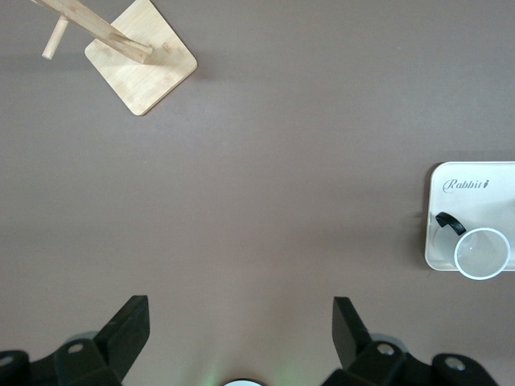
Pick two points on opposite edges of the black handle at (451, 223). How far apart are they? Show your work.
Physical size ≈ 5.8 cm
Opposite edges: (436, 215), (465, 232)
Apparent size = √((465 − 436)² + (232 − 215)²) = 34 px
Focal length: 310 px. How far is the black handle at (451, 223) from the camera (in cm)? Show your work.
Depth = focal length × physical size / apparent size = 310 × 5.8 / 34 = 52.9 cm
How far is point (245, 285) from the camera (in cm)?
66.1
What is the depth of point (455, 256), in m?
0.544
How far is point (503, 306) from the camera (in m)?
0.645
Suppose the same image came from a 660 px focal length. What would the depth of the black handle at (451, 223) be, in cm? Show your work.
Depth = focal length × physical size / apparent size = 660 × 5.8 / 34 = 112.6 cm
